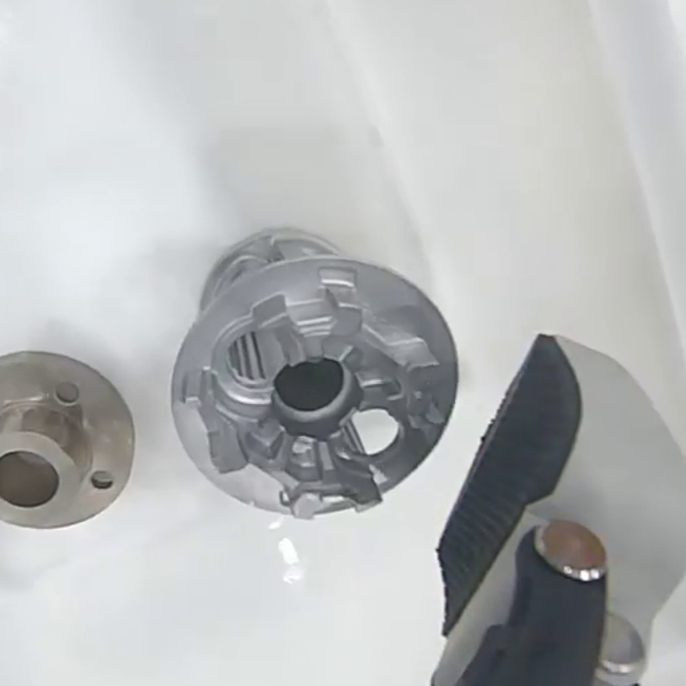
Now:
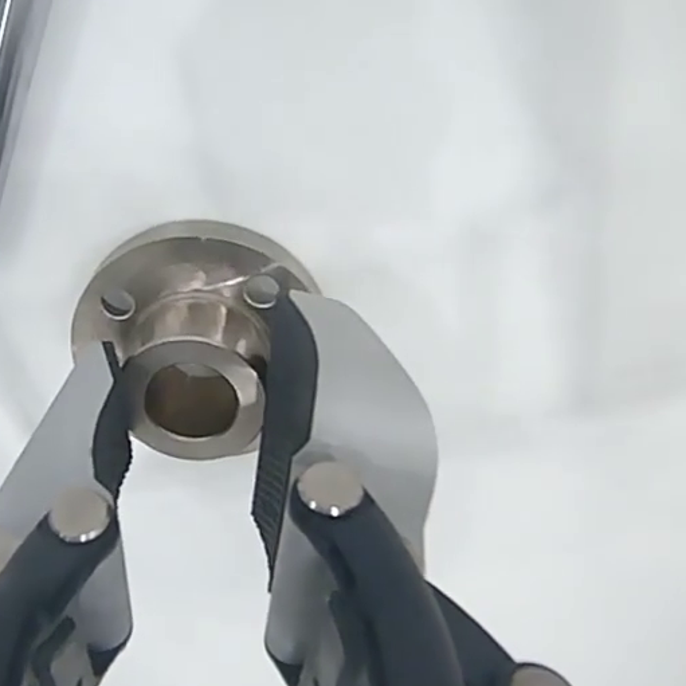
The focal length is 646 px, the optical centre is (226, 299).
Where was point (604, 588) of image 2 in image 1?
hidden
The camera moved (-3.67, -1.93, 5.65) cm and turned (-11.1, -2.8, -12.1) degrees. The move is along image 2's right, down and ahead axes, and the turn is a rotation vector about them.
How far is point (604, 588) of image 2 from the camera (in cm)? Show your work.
Match in image 1: hidden, so can't triangulate
Estimated depth ≈ 19.6 cm
